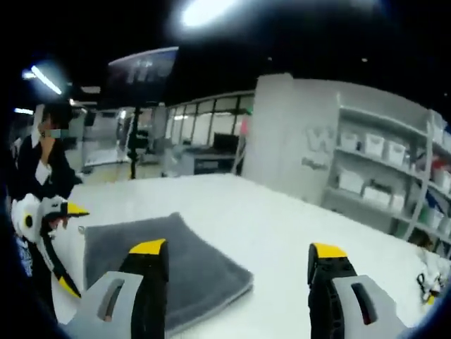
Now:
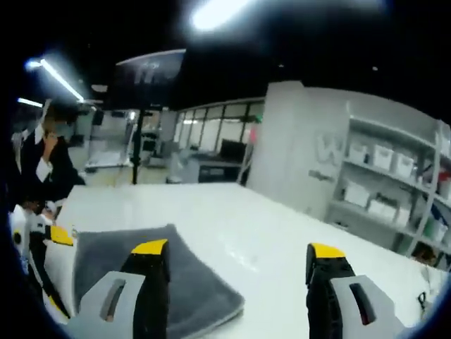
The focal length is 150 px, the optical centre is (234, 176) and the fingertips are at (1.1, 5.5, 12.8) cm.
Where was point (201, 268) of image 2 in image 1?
[211, 250]
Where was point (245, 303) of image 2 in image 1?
[254, 279]
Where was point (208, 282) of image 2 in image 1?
[218, 263]
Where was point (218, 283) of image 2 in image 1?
[228, 263]
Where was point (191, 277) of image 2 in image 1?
[201, 260]
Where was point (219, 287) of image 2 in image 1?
[230, 266]
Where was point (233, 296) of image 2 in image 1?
[243, 274]
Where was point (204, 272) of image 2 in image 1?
[214, 255]
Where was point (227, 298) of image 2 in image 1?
[237, 276]
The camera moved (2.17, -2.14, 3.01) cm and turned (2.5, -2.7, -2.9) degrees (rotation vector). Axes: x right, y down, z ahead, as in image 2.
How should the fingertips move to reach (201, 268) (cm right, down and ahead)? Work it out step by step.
In image 1: (211, 250)
Lens distortion: too large to triangulate
Depth by eye ≈ 30.7 cm
Right of the camera ≈ -8.0 cm
Down from the camera ≈ 22.1 cm
Offset = (right, down, depth) - fingertips = (-8.0, 22.1, 30.7) - (1.1, 5.5, 12.8) = (-9.1, 16.6, 17.9) cm
Would closing now pinch that exact spot? no
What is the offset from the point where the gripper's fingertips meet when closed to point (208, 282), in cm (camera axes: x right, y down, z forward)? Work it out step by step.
In image 1: (218, 263)
Lens distortion: too large to triangulate
Depth by eye ≈ 26.3 cm
Right of the camera ≈ -5.8 cm
Down from the camera ≈ 23.2 cm
Offset = (right, down, depth) - fingertips = (-5.8, 23.2, 26.3) - (1.1, 5.5, 12.8) = (-6.9, 17.7, 13.5) cm
Would closing now pinch that exact spot? no
